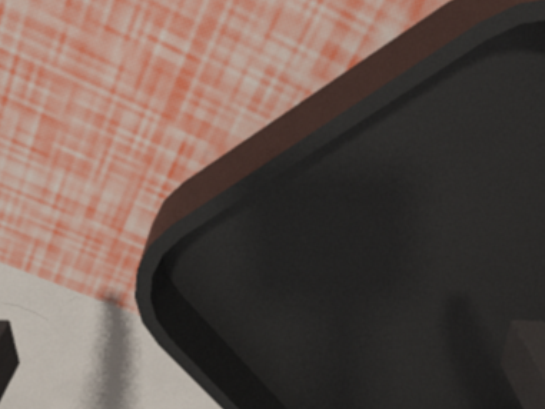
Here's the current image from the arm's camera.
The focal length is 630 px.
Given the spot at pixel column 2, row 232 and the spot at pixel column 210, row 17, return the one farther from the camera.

the spot at pixel column 2, row 232

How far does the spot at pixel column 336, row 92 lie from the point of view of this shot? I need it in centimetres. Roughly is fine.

approx. 15cm

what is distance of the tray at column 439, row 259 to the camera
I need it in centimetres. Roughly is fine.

approx. 17cm

